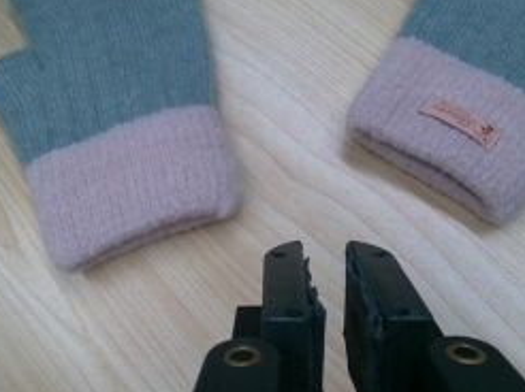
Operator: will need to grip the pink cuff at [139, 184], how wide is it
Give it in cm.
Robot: 5.1 cm
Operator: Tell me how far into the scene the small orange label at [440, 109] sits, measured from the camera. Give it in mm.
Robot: 188 mm
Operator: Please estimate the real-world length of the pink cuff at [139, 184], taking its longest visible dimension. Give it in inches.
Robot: 3.1 in
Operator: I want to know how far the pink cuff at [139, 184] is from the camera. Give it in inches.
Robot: 7.2 in
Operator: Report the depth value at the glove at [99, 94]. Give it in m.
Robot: 0.202 m
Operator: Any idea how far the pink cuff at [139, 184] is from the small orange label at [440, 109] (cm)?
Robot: 12.5 cm
